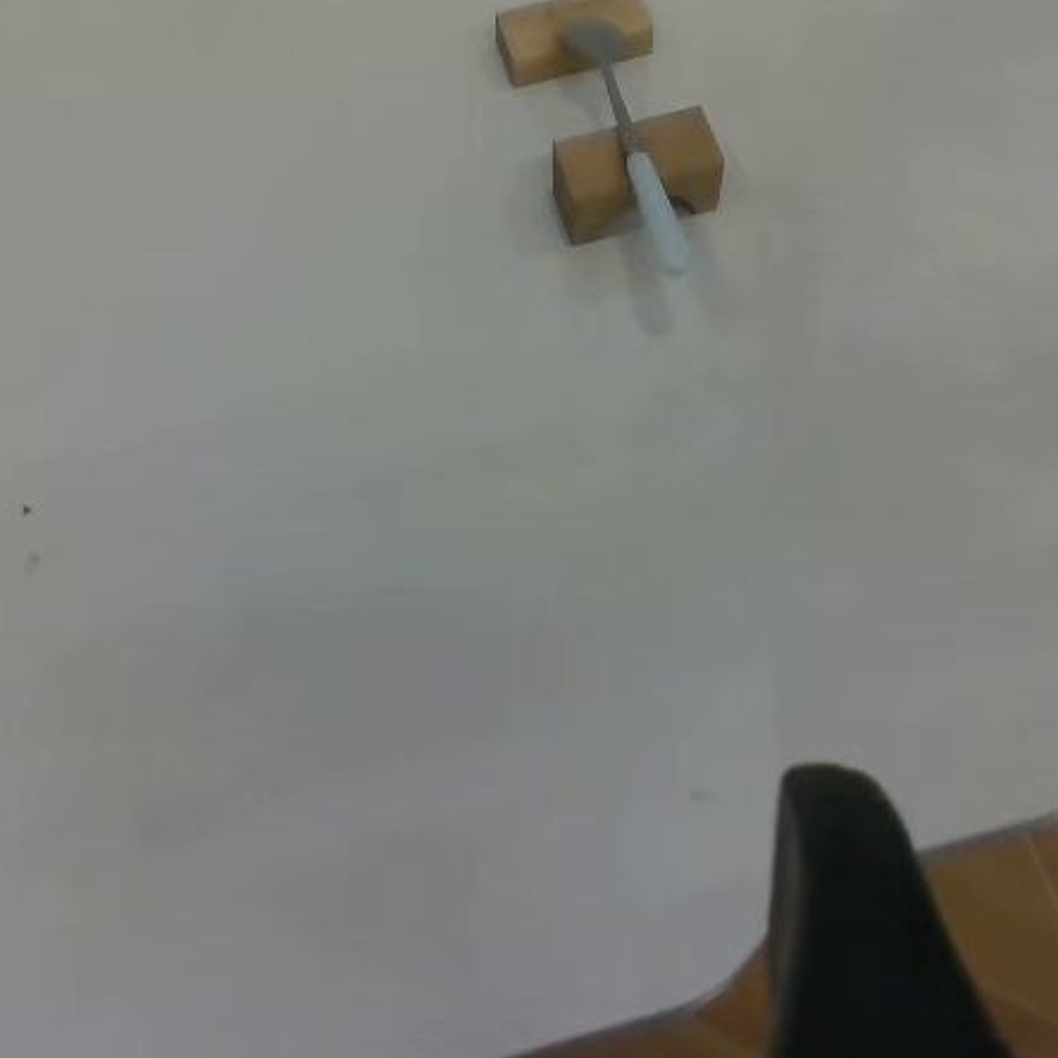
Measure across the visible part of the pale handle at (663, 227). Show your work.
Real size ≈ 4.9 cm
Edges: (633, 153), (680, 270)
Apparent size = √((680 − 633)² + (270 − 153)²) = 126 px
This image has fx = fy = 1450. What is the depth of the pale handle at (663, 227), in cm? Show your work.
Distance from the camera = focal length × real size / apparent size = 1450 × 4.9 / 126 = 56.4 cm
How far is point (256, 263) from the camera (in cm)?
58.2
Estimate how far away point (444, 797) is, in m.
0.48
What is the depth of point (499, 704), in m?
0.49
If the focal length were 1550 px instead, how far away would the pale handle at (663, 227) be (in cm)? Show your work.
Distance from the camera = focal length × real size / apparent size = 1550 × 4.9 / 126 = 60.3 cm
